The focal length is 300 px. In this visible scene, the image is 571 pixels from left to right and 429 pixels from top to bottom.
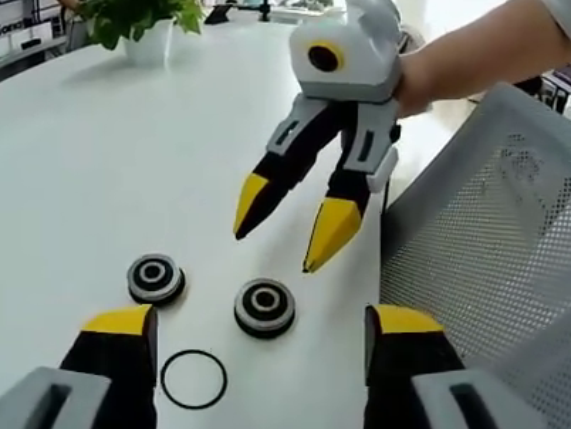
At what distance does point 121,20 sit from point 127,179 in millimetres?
554

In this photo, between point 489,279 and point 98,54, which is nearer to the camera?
point 489,279

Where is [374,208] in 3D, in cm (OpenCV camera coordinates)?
(9.8, -0.5, 32.4)

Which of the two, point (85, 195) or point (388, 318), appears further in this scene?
point (85, 195)

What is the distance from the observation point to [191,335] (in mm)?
198

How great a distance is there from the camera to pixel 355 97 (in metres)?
0.21

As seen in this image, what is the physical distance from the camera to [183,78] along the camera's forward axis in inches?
24.19

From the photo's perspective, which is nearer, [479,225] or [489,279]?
[489,279]

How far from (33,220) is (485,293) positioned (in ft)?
1.41

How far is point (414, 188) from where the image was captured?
0.29 meters

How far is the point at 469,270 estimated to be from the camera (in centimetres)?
20.0

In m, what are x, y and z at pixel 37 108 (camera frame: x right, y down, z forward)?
(-0.551, -0.212, 0.467)

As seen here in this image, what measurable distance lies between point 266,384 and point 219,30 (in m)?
1.46

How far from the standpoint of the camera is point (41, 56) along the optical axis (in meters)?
1.61

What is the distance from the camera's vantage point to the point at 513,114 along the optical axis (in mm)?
191

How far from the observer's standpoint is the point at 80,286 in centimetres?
20.9

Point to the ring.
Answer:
[193,381]

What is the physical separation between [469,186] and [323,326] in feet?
0.57
